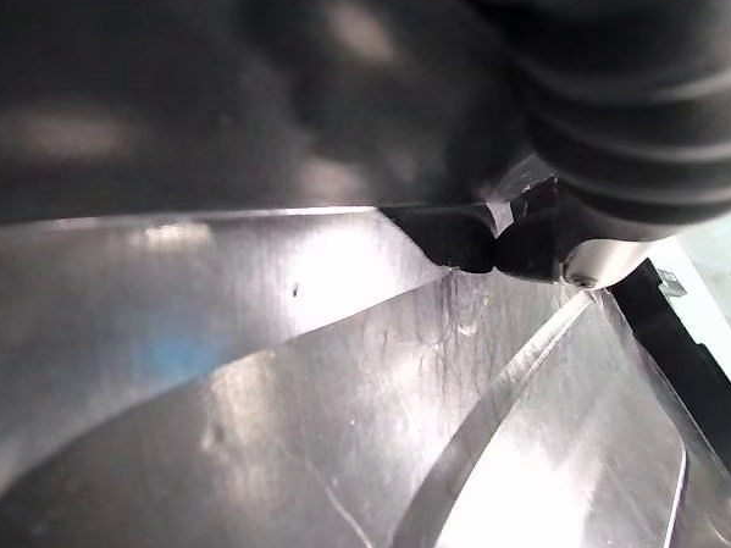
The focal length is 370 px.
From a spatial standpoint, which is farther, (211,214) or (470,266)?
(470,266)

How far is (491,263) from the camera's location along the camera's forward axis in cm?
11.9

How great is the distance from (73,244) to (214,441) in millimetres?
36

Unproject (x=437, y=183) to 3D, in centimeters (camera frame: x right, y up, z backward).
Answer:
(2.2, 2.7, -11.1)

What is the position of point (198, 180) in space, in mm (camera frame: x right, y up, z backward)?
(-31, 18, -71)

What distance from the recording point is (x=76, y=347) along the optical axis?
0.208 ft

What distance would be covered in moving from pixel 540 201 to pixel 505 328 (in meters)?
0.051

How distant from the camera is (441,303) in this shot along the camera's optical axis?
0.115 metres

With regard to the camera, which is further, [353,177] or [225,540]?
[353,177]

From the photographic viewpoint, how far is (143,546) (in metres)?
0.058

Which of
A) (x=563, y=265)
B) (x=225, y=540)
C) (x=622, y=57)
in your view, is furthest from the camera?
(x=563, y=265)

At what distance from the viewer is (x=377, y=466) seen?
0.098 meters

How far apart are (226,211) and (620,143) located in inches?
2.98

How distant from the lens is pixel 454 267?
0.375 ft

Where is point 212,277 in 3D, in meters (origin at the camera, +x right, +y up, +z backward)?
(-0.028, -0.001, -0.070)

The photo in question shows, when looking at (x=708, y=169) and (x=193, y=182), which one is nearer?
(x=708, y=169)

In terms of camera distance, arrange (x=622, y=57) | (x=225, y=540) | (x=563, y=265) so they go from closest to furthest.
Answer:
(x=622, y=57)
(x=225, y=540)
(x=563, y=265)

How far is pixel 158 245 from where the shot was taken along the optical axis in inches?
2.31

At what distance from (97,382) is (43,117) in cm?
4.3

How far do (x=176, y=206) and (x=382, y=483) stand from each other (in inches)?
3.33

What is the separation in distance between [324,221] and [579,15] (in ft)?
0.231

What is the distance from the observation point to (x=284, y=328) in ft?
0.257

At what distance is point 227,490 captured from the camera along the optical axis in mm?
60
